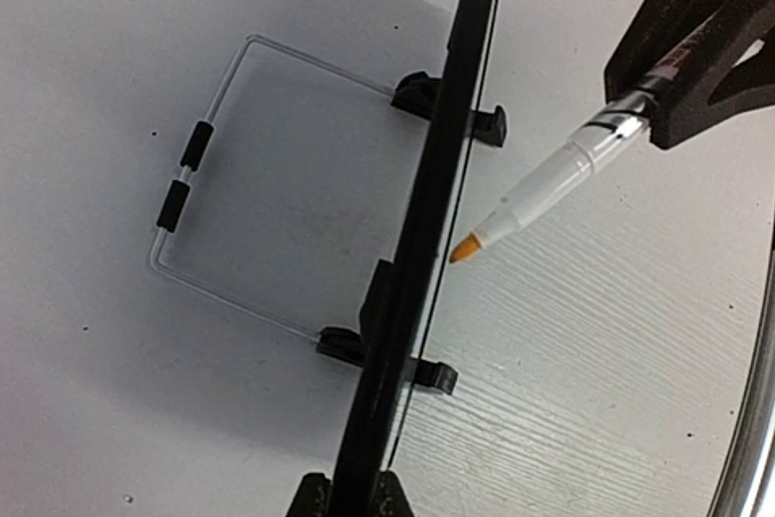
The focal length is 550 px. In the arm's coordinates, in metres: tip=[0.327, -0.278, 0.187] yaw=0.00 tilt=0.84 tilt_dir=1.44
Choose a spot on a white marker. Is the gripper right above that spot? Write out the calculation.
White marker: at (563, 175)
Going straight down, the gripper lands at: (355, 489)
Error right in the image ≈ 0.040 m
Error up in the image ≈ 0.059 m
Image right, in the arm's axes = (cos(yaw), sin(yaw)) = (cos(0.00), sin(0.00)) = (1.000, 0.000)
Image up, in the arm's axes = (-sin(yaw), cos(yaw)) = (0.000, 1.000)
Move = error right * image right + error up * image up = 0.040 * (1.000, 0.000) + 0.059 * (0.000, 1.000) = (0.040, 0.059) m
Target = tip + move = (0.327, -0.278) + (0.040, 0.059) = (0.367, -0.219) m
Length of the move = sqrt(0.040^2 + 0.059^2) = 0.071 m
Lined up (within 0.02 m)? 0.071 >= 0.02, so no
